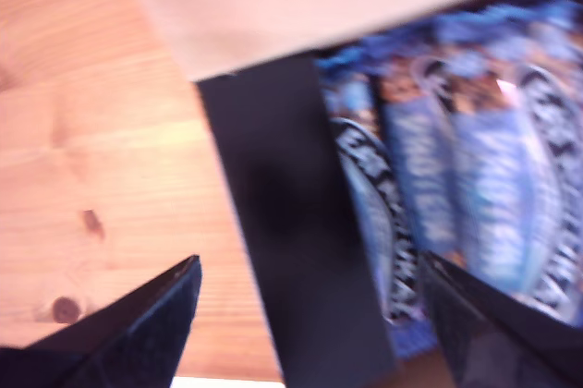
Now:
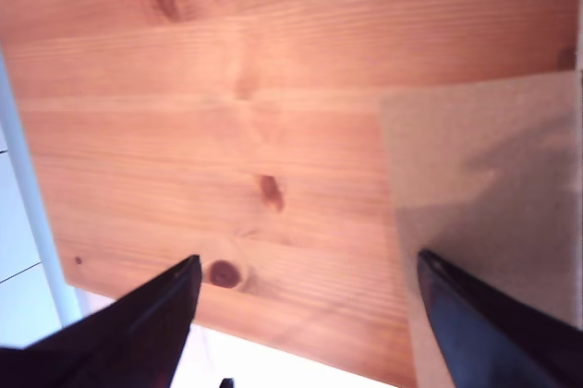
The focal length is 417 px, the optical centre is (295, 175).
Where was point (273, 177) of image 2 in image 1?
[92, 211]
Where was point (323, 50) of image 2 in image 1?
[112, 102]
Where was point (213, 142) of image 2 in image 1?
[40, 189]
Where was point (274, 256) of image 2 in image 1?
[104, 282]
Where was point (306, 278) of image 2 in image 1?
hidden
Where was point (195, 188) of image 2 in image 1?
[30, 234]
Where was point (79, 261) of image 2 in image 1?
out of view
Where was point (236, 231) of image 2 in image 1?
[70, 266]
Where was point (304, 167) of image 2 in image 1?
[114, 198]
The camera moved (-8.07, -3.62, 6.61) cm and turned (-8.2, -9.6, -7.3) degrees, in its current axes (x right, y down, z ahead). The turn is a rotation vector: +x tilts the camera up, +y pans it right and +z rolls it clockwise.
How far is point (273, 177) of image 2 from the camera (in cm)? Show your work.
In image 1: (92, 211)
Lens distortion: small
Without the rotation = (92, 211) rotated by (8.2, 9.6, 7.3) degrees = (173, 131)
Parallax in x = 173 - 273 = -100 px
Pixels from centre = 173 - 295 = -122 px
Depth = (focal length * move right - pixels from centre * move ahead) / parallax = (417 * (-8.07) - (-122) * 6.61) / (-100) = (-3365.19 - (-806.42)) / (-100) = -2558.77 / (-100) = 25.6 cm
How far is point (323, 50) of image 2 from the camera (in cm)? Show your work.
In image 1: (112, 102)
Lens distortion: small
Without the rotation = (112, 102) rotated by (8.2, 9.6, 7.3) degrees = (199, 26)
Parallax in x = 199 - 323 = -124 px
Pixels from centre = 199 - 295 = -96 px
Depth = (focal length * move right - pixels from centre * move ahead) / parallax = (417 * (-8.07) - (-96) * 6.61) / (-124) = (-3365.19 - (-634.56)) / (-124) = -2730.63 / (-124) = 22.0 cm
